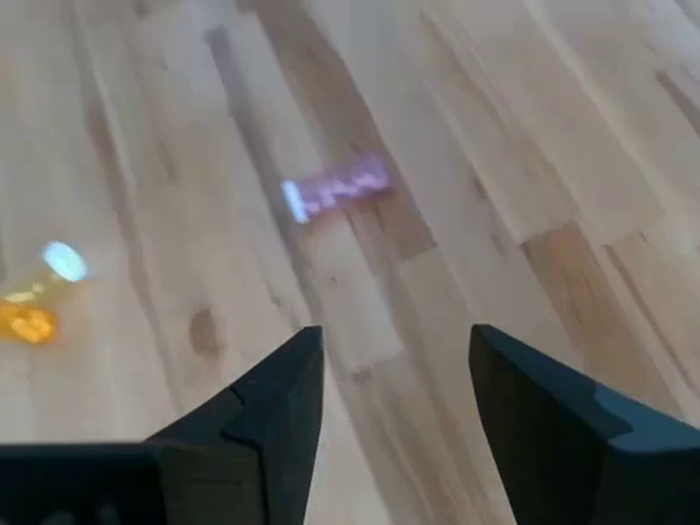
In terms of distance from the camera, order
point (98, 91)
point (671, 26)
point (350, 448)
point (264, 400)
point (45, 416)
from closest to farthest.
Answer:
point (264, 400) → point (350, 448) → point (45, 416) → point (671, 26) → point (98, 91)

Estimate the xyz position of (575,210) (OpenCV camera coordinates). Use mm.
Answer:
(137, -31, 283)

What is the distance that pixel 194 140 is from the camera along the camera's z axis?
33.1 cm

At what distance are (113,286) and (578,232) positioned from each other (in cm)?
29.3

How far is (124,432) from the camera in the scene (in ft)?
0.916

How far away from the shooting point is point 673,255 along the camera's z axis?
26.9 centimetres

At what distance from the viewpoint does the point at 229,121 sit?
33.2 cm

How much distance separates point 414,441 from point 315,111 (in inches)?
8.70

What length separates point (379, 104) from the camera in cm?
32.1

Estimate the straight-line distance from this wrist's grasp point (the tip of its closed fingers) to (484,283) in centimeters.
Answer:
18.2

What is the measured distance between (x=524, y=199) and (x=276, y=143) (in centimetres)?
16.6

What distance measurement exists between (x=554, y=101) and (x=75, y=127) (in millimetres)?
338

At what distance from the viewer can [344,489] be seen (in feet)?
0.841

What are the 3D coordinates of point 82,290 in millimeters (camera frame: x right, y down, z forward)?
(-174, 18, 309)

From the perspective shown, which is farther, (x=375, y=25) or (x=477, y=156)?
(x=375, y=25)

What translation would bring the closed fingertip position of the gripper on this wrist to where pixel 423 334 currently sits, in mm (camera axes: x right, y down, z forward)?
(30, 23, 165)

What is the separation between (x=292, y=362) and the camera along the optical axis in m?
0.085

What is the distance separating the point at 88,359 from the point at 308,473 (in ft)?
0.849

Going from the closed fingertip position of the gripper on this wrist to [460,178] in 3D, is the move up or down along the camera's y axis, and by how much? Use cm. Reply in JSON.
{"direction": "up", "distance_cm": 7.2}

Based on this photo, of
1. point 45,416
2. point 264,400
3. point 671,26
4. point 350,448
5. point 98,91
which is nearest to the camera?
point 264,400

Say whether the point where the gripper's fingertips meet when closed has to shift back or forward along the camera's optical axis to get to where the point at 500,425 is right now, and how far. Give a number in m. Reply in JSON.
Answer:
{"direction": "back", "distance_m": 0.021}

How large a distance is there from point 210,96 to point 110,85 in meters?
0.082

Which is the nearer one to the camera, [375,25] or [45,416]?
[45,416]

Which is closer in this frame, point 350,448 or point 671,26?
point 350,448

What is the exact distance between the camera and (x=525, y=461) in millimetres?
79

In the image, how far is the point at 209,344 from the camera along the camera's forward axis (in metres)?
0.288

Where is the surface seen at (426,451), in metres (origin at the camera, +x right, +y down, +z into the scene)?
(0.042, 0.103, 0.256)
